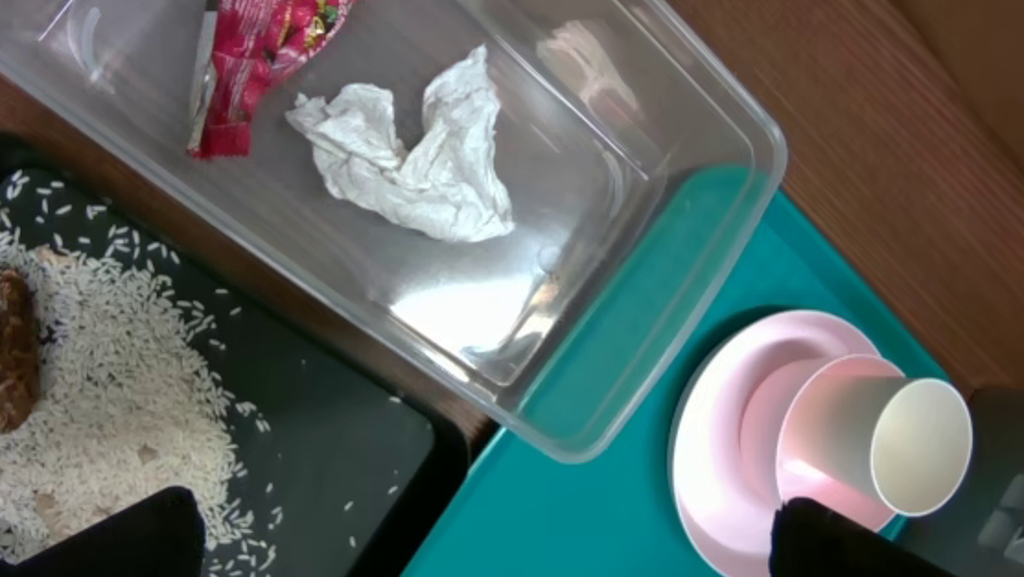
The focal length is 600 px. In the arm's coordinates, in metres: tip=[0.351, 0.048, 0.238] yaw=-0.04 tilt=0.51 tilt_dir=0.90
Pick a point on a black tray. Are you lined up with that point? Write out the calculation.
Black tray: at (354, 447)
Spot straight below the gripper: (349, 347)
Error right in the image ≈ 0.003 m
Error up in the image ≈ -0.055 m
Image right, in the arm's axes = (cos(yaw), sin(yaw)) = (cos(-0.04), sin(-0.04)) = (0.999, -0.040)
Image up, in the arm's axes = (-sin(yaw), cos(yaw)) = (0.040, 0.999)
Move = error right × image right + error up × image up = 0.003 × (0.999, -0.040) + (-0.055) × (0.040, 0.999) = (0.001, -0.055) m
Target = tip + move = (0.351, 0.048) + (0.001, -0.055) = (0.352, -0.007) m
Distance to move = √(0.001² + (-0.055)²) = 0.055 m
Lined up (within 0.02 m)? 0.055 ≥ 0.02, so no
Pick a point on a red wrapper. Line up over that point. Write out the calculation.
Red wrapper: at (277, 15)
Spot straight below the gripper: (349, 347)
Error right in the image ≈ -0.035 m
Error up in the image ≈ 0.161 m
Image right, in the arm's axes = (cos(yaw), sin(yaw)) = (cos(-0.04), sin(-0.04)) = (0.999, -0.040)
Image up, in the arm's axes = (-sin(yaw), cos(yaw)) = (0.040, 0.999)
Move = error right × image right + error up × image up = -0.035 × (0.999, -0.040) + 0.161 × (0.040, 0.999) = (-0.029, 0.162) m
Target = tip + move = (0.351, 0.048) + (-0.029, 0.162) = (0.322, 0.210) m
Distance to move = √((-0.029)² + 0.162²) = 0.165 m
Lined up already (within 0.02 m)? 0.165 ≥ 0.02, so no
